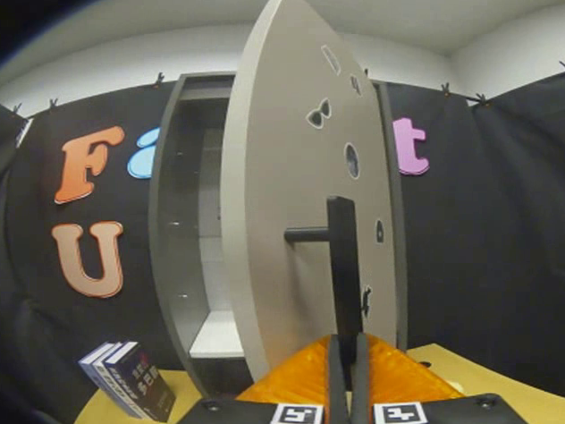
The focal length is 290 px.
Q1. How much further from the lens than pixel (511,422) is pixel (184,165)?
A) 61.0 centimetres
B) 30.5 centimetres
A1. A

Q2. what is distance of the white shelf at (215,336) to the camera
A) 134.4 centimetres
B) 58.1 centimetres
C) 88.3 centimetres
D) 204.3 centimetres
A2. B

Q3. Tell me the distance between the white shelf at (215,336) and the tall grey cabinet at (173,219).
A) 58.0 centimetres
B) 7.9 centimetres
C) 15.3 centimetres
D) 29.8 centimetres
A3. D

